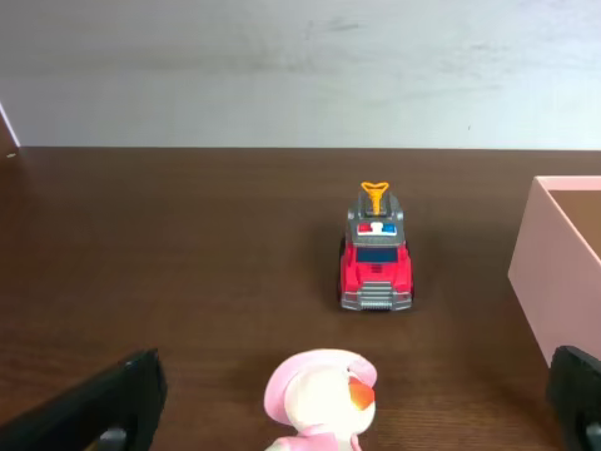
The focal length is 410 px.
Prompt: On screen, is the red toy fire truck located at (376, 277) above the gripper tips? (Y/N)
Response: Y.

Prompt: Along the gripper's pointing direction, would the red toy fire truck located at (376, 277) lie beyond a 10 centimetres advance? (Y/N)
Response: Y

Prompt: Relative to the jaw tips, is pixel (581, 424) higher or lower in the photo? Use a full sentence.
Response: In the photo, pixel (581, 424) appears lower than the jaw tips.

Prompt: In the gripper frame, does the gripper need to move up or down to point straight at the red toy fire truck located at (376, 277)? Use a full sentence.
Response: To aim directly at the red toy fire truck located at (376, 277), the end effector must shift, in its own frame, down.

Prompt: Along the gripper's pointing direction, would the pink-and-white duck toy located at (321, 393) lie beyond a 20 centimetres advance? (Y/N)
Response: N

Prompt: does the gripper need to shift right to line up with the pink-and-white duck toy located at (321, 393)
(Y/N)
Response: N

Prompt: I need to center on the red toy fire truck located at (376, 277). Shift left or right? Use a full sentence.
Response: With the gripper as reference, the red toy fire truck located at (376, 277) sits to the right.

